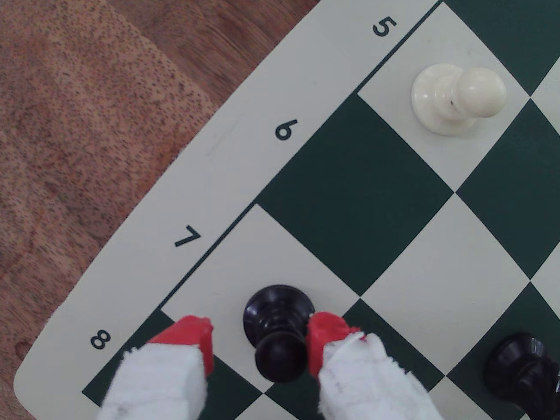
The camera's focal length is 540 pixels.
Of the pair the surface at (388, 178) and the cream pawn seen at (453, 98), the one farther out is the surface at (388, 178).
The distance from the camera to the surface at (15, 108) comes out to 0.126 m.
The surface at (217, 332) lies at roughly 0.137 m from the camera.
